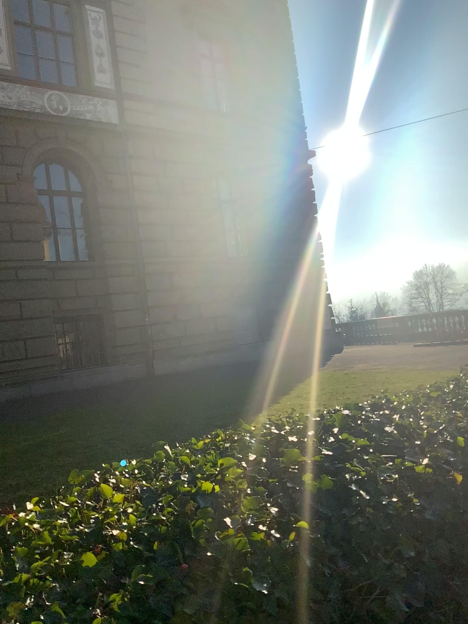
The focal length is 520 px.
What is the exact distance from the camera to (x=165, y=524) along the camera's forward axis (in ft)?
3.97

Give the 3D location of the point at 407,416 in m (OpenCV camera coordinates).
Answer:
(0.67, 0.43, 2.00)

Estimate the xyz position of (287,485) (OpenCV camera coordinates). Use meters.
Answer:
(0.16, 0.51, 1.47)

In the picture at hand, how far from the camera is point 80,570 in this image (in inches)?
40.6

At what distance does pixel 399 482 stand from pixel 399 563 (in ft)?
0.95

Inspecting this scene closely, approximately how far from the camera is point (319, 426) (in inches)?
76.3

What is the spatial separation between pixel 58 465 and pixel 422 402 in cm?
327

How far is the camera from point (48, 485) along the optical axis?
12.6 ft

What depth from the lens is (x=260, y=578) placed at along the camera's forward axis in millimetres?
1098

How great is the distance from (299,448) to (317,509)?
35 centimetres

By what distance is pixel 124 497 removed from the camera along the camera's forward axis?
1.39 metres

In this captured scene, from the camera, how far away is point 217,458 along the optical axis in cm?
168

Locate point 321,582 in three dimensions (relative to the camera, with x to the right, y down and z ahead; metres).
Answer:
(0.20, 0.63, 1.17)

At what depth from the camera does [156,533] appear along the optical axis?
1.17 m

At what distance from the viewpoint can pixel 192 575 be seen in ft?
3.48
